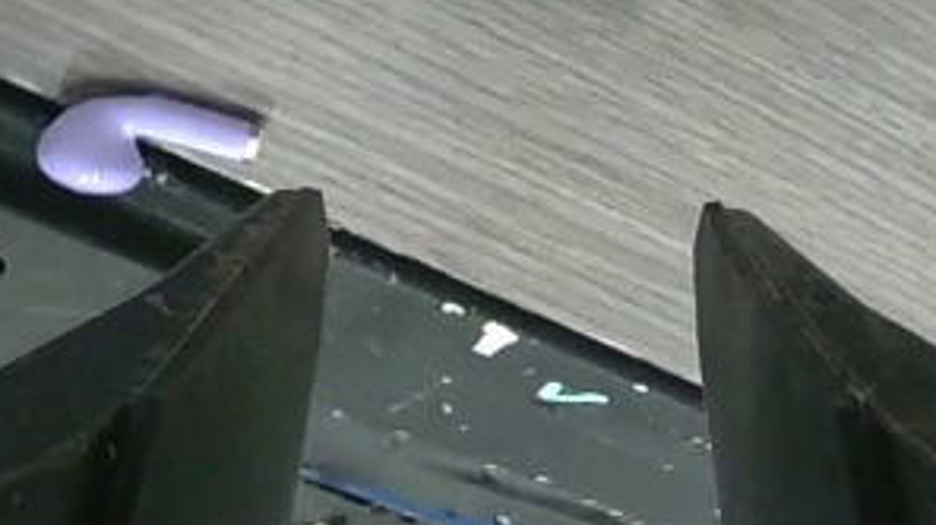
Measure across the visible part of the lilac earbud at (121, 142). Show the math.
Real size ≈ 3.0 cm
Endpoints: (38, 163), (234, 114)
Size in the image = sqrt((234 - 38)^2 + (163 - 114)^2) = 202 px
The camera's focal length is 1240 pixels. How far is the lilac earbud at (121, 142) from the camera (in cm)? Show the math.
Distance from the camera = focal length * real size / size in the image = 1240 * 3.0 / 202 = 18.4 cm
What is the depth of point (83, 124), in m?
0.18
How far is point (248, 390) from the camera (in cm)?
10.8
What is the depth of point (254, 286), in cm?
11.1
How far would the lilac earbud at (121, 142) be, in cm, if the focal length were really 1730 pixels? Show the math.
Distance from the camera = focal length * real size / size in the image = 1730 * 3.0 / 202 = 25.7 cm
